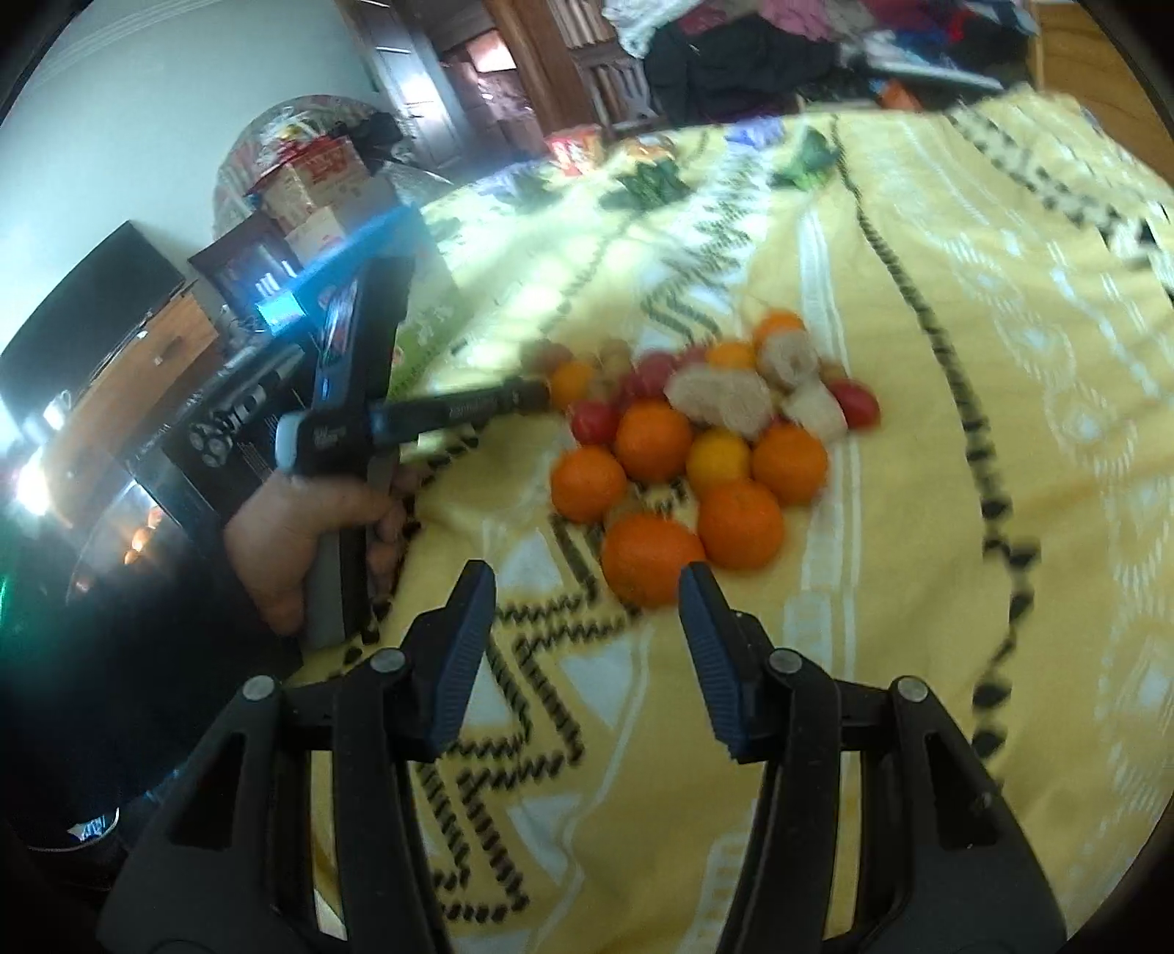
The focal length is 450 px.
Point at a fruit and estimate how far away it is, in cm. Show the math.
Location: (588, 481)
Edges: (557, 512), (612, 456)
Span in the image = √((612 - 557)² + (512 - 456)²) = 78 px
Physical span ≈ 4.2 cm
Depth = focal length · physical span / span in the image = 450 · 4.2 / 78 = 24.2 cm
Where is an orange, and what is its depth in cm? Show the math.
Location: (646, 551)
Edges: (619, 599), (672, 520)
Span in the image = √((672 - 619)² + (599 - 520)²) = 95 px
Physical span ≈ 4.2 cm
Depth = focal length · physical span / span in the image = 450 · 4.2 / 95 = 19.9 cm
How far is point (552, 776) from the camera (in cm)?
14.1
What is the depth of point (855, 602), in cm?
14.6
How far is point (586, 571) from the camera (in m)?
0.216
